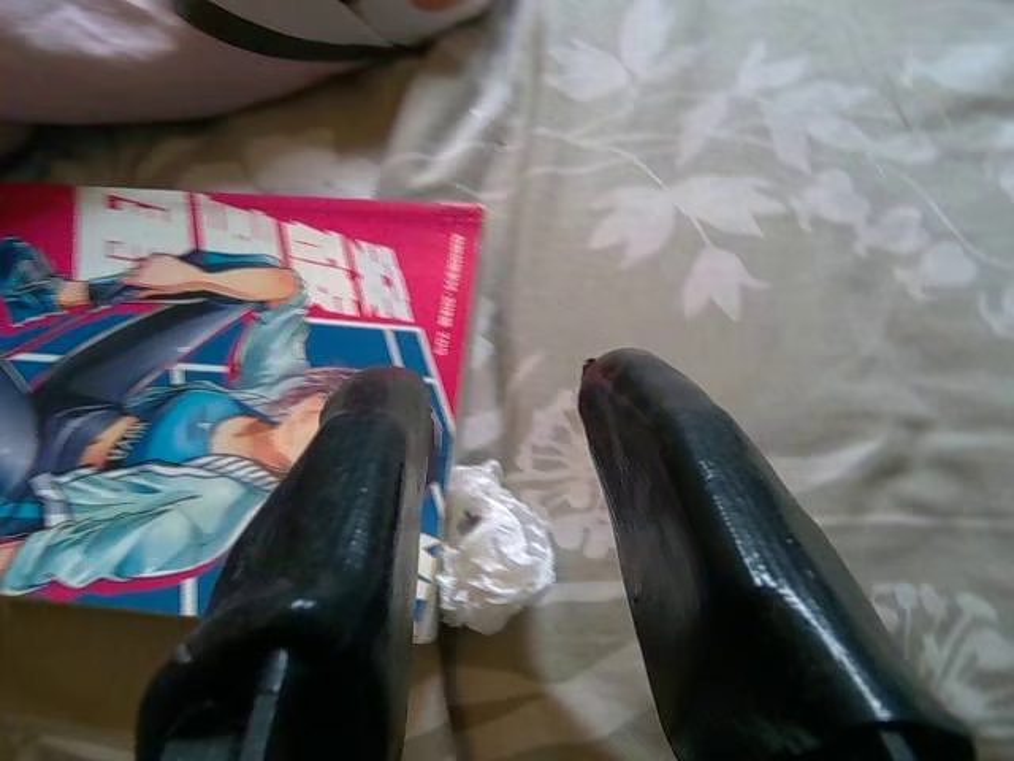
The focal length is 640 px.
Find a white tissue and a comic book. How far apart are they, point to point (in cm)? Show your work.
White tissue: at (498, 550), depth ≈ 17.9 cm
Comic book: at (181, 328), depth ≈ 21.7 cm
Offset in the image plane ≈ 12.6 cm
Depth offset = 21.7 − 17.9 = 3.8 cm
Distance = √(offset in the image plane² + depth offset²) = √(12.6² + 3.8²) = 13.2 cm
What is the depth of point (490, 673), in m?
0.190
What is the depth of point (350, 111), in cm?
27.1
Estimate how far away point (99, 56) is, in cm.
23.1
